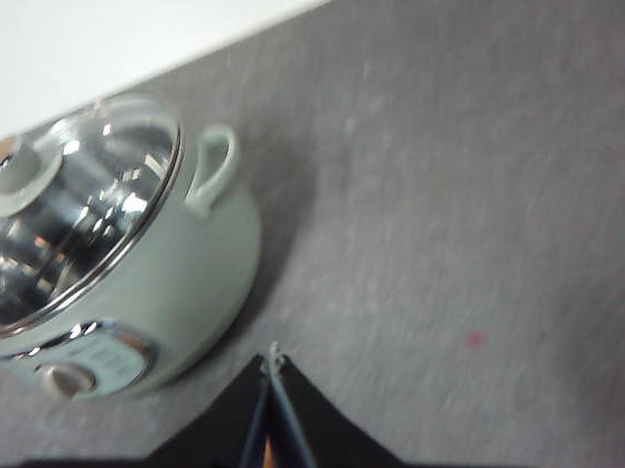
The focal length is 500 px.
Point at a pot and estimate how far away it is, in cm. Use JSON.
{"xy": [103, 260], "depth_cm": 32.2}
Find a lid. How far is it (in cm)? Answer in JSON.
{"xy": [71, 196], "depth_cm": 43.9}
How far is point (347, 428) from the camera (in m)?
0.091
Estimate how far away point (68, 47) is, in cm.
77.8
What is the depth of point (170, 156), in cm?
37.0
